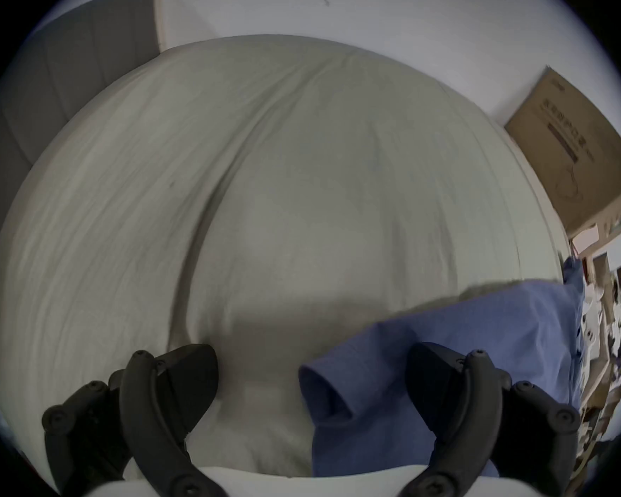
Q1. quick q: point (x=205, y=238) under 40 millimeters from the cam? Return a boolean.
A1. false

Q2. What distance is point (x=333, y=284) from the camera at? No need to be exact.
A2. 88 millimeters

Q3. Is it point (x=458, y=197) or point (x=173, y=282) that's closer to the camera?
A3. point (x=173, y=282)

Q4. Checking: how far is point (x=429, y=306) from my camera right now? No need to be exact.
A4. 91 millimeters

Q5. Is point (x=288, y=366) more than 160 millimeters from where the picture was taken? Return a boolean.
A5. false

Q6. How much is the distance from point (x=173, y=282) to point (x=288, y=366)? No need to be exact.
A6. 63 millimeters

